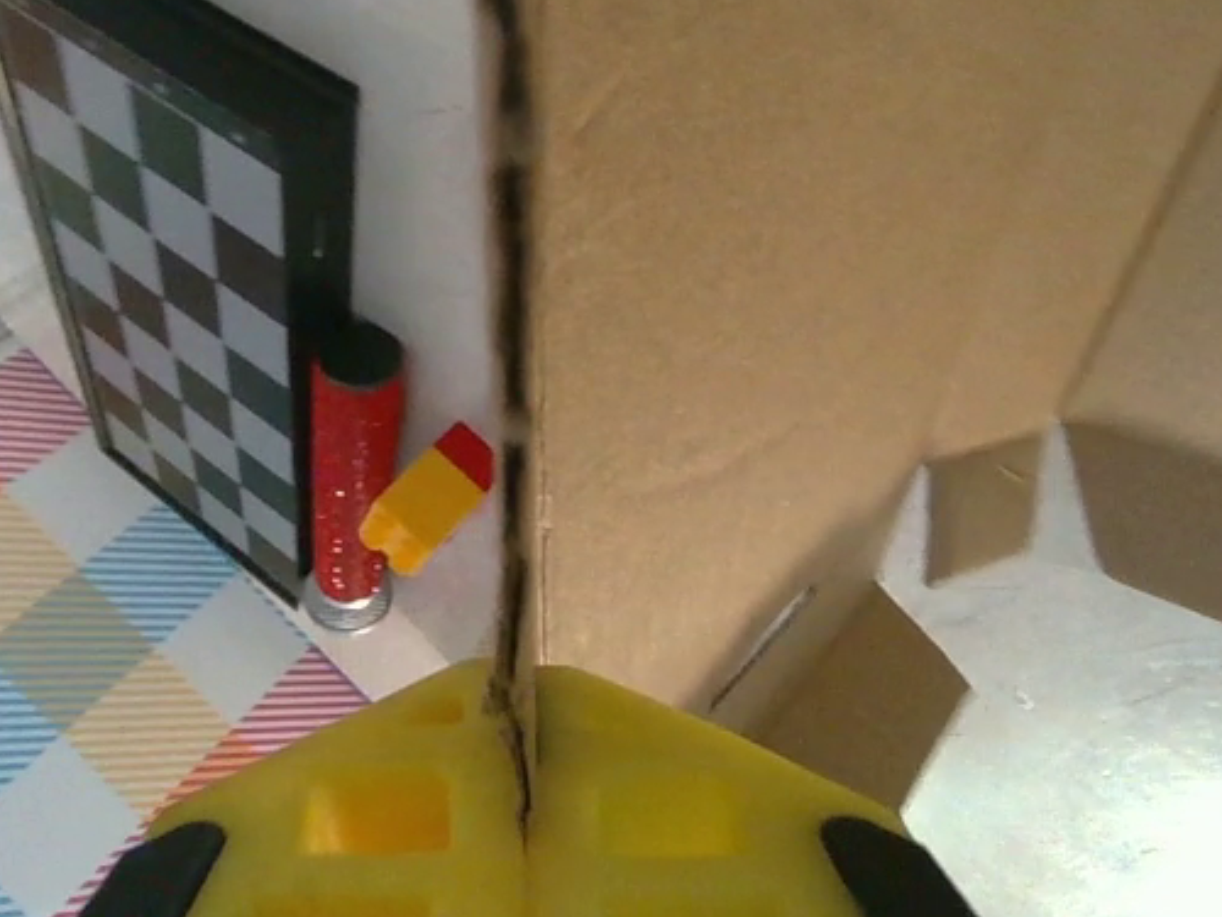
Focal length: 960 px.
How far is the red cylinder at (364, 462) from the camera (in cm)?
45.1
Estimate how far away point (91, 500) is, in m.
0.778
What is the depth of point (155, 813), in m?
0.701
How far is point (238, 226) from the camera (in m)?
0.372
